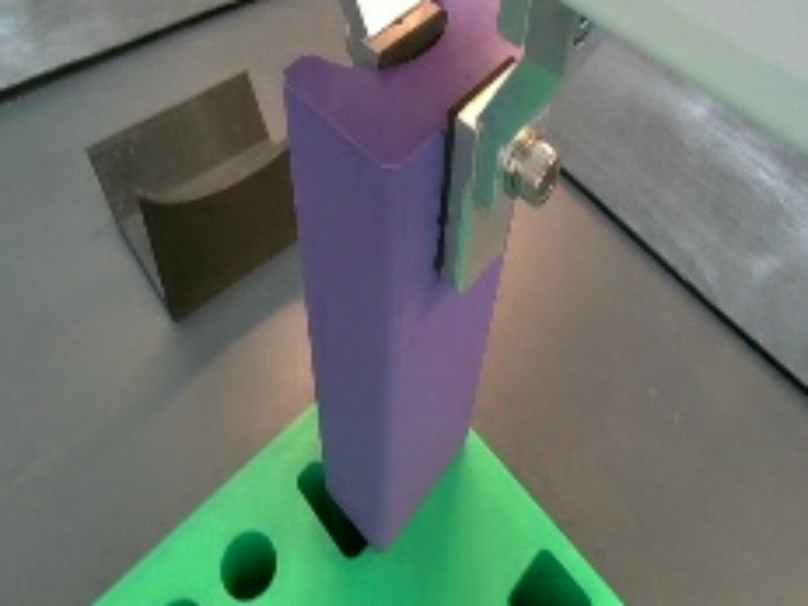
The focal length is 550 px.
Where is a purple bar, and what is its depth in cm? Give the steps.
Position in the image: (397, 355)
Edge pixels: (371, 540), (400, 68)
Size in the image = √((400 − 371)² + (540 − 68)²) = 473 px
Actual size ≈ 14.3 cm
Depth = focal length × actual size ÷ size in the image = 550 × 14.3 ÷ 473 = 16.6 cm
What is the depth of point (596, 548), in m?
0.28
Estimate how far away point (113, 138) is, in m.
0.35
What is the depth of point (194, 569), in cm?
21.5
